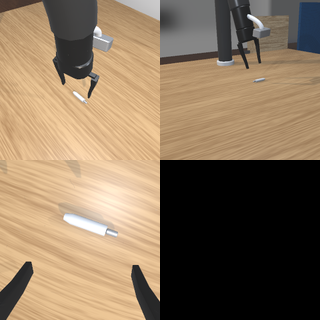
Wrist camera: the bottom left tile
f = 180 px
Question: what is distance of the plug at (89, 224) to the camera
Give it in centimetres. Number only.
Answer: 15.2

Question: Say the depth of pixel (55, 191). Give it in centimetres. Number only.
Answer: 16.1

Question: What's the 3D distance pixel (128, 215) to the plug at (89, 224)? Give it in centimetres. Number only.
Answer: 3.7

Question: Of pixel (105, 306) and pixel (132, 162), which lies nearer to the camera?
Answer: pixel (132, 162)

